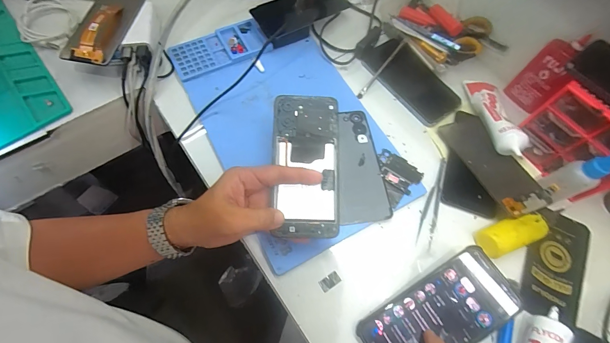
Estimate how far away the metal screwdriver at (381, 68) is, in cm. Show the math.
Opposite edges: (406, 38), (357, 98)
Physical size across the line of sight ≈ 11.9 cm
Apparent size = √((406 − 357)² + (98 − 38)²) = 77 px
Focal length ≈ 300 px
Distance = focal length × physical size ÷ apparent size = 300 × 11.9 ÷ 77 = 46.4 cm
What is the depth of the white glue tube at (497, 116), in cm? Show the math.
Opposite edges: (477, 81), (519, 157)
Physical size across the line of sight ≈ 12.4 cm
Apparent size = √((519 − 477)² + (157 − 81)²) = 87 px
Distance = focal length × physical size ÷ apparent size = 300 × 12.4 ÷ 87 = 42.8 cm
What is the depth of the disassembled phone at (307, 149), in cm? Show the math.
Opposite edges: (305, 95), (305, 237)
Physical size across the line of sight ≈ 16.3 cm
Apparent size = 237 − 95 = 142 px
Distance = focal length × physical size ÷ apparent size = 300 × 16.3 ÷ 142 = 34.4 cm
